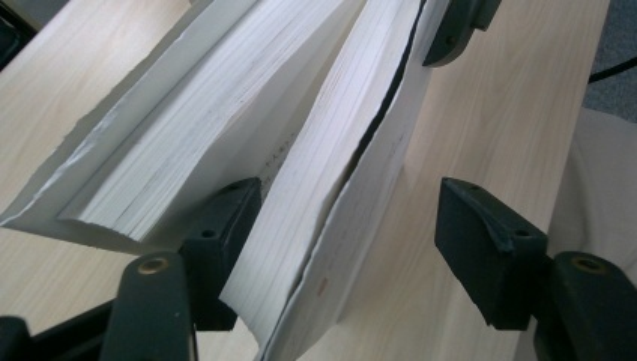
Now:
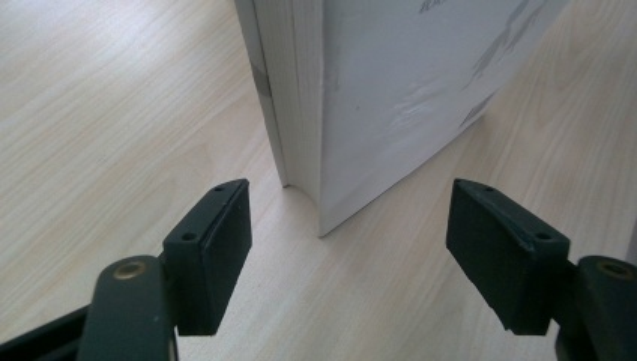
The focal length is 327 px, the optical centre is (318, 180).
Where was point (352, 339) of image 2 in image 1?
[359, 305]
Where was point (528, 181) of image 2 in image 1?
[476, 172]
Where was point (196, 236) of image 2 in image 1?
on the gripper
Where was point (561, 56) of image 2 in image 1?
[498, 61]
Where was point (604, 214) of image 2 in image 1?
[535, 188]
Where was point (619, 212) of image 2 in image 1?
[546, 184]
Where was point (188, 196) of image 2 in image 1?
hidden
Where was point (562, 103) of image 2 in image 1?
[501, 102]
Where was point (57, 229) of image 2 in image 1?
hidden
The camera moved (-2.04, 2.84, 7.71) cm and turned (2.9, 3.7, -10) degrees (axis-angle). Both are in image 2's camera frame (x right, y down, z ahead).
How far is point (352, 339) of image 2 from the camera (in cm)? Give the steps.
In image 1: (359, 305)
Lens distortion: small
Corrected for the turn = (359, 305) rotated by (-2.9, -3.7, 10) degrees = (314, 327)
Disparity in x = 314 - 352 = -38 px
Pixels from centre = 314 - 318 = -4 px
Depth = (focal length * move right - pixels from centre * move ahead) / disparity = (327 * (-2.04) - (-4) * 7.71) / (-38) = (-667.08 - (-30.84)) / (-38) = -636.24 / (-38) = 16.7 cm
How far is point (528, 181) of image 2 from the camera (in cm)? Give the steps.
In image 1: (476, 172)
Lens distortion: small
Corrected for the turn = (476, 172) rotated by (-2.9, -3.7, 10) degrees = (449, 214)
Disparity in x = 449 - 528 = -79 px
Pixels from centre = 449 - 318 = 131 px
Depth = (focal length * move right - pixels from centre * move ahead) / disparity = (327 * (-2.04) - 131 * 7.71) / (-79) = (-667.08 - 1010.01) / (-79) = -1677.09 / (-79) = 21.2 cm
